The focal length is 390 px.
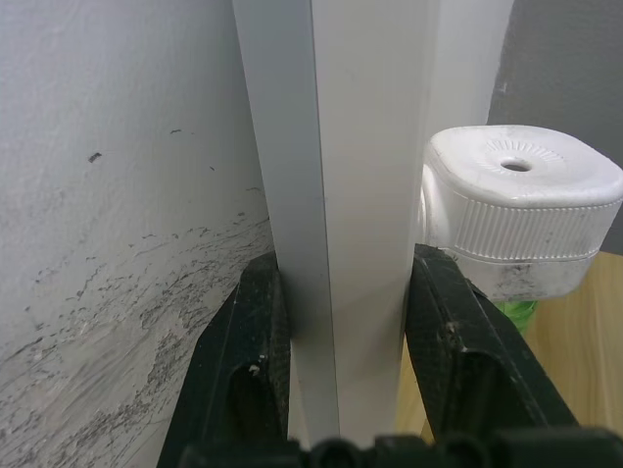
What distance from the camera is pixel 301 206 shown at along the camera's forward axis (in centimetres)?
7.0

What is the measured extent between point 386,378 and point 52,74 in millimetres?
100

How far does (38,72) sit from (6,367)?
6.7 centimetres

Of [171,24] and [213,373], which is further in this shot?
[171,24]

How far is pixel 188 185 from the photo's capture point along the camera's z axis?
0.373ft

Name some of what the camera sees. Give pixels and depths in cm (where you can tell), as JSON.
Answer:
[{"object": "heater", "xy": [519, 209]}, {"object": "strip", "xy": [361, 195], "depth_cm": 6.8}]

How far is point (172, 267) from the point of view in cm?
12.2

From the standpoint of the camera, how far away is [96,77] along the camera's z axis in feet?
0.28

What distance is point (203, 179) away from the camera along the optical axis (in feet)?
0.38

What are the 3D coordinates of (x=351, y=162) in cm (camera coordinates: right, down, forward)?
(0.7, -1.2, 6.5)

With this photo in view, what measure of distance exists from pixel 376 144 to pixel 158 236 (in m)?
0.07

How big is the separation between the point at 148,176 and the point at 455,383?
0.286 feet

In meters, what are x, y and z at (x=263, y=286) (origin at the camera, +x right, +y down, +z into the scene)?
(-0.009, 0.010, 0.077)

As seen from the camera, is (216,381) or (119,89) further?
(119,89)

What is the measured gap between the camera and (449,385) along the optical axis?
6.4 cm

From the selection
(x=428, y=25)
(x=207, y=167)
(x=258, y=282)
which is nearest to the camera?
(x=428, y=25)

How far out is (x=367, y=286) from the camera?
0.257ft

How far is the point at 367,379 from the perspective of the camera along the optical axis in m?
0.09
